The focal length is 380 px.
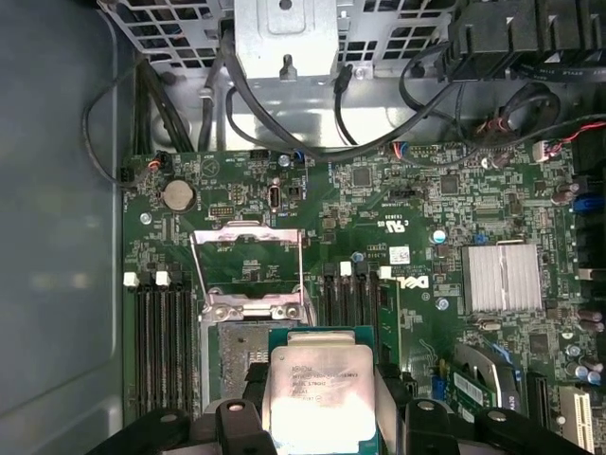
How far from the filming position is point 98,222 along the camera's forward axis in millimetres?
228

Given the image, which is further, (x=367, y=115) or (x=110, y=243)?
(x=367, y=115)

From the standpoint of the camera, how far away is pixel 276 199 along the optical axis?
0.240 m

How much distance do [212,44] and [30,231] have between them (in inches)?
5.99

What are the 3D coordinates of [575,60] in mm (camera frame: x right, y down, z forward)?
(136, -85, 185)

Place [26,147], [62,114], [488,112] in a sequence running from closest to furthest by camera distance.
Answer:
[26,147] < [62,114] < [488,112]

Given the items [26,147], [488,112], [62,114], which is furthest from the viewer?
[488,112]

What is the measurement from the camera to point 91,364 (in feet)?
0.708

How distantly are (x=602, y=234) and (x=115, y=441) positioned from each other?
0.899ft

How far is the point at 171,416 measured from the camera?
105 mm

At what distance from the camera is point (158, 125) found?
272mm

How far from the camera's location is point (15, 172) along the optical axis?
0.161 metres

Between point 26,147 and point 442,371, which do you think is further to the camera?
point 442,371

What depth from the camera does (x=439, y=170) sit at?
0.251 meters

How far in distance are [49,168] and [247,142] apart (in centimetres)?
12.5

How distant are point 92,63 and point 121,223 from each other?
101 mm

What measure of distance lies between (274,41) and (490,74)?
11.8cm

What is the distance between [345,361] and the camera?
15.7 cm

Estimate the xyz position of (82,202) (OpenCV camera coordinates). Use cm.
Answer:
(-12.4, -1.7, 21.3)

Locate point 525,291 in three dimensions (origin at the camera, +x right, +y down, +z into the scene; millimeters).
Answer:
(139, 37, 230)

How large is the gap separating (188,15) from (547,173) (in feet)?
0.807

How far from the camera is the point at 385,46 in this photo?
9.74 inches

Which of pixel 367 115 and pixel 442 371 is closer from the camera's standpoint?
pixel 442 371
